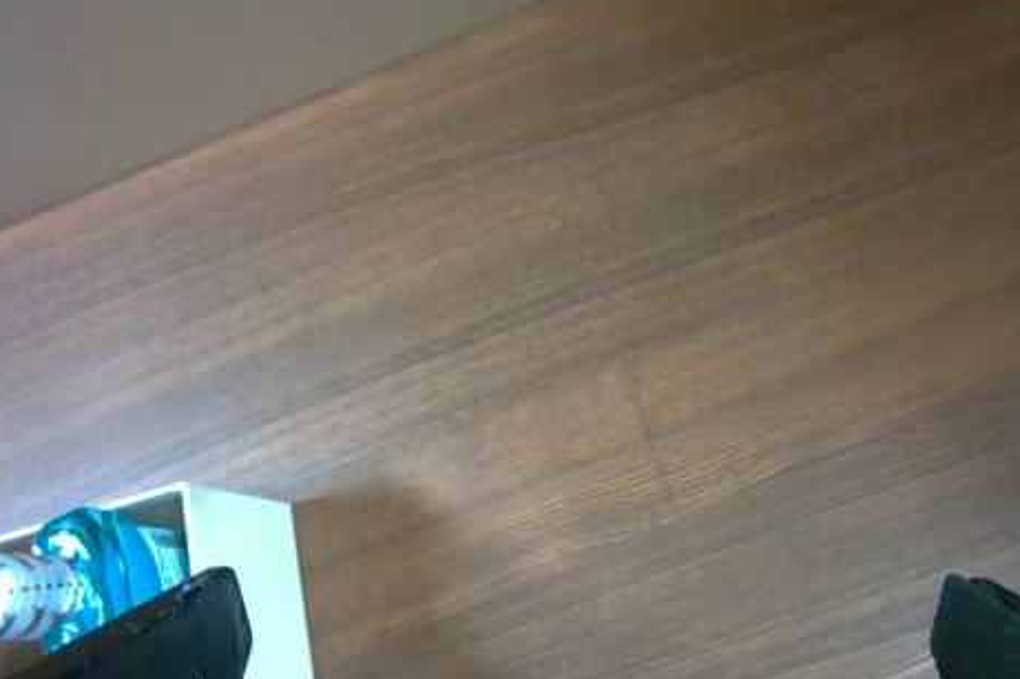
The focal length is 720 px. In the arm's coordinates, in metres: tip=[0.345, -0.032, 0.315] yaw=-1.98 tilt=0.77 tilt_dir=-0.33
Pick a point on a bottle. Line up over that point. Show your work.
Bottle: pixel (47, 596)
Going straight down, the gripper lands at: (652, 596)
Offset right in the picture: about -0.232 m
Offset up in the picture: about -0.003 m
Picture right, in the arm's axes = (cos(yaw), sin(yaw)) = (cos(-1.98), sin(-1.98)) = (-0.398, -0.917)
Picture up, in the arm's axes = (-sin(yaw), cos(yaw)) = (0.917, -0.398)
Move = offset right * picture right + offset up * picture up = -0.232 * (-0.398, -0.917) + (-0.003) * (0.917, -0.398) = (0.090, 0.214) m
Goal = tip + move = (0.345, -0.032) + (0.090, 0.214) = (0.435, 0.182) m
Distance to move = sqrt(0.090^2 + 0.214^2) = 0.232 m
Lined up already (within 0.02 m)? 0.232 >= 0.02, so no
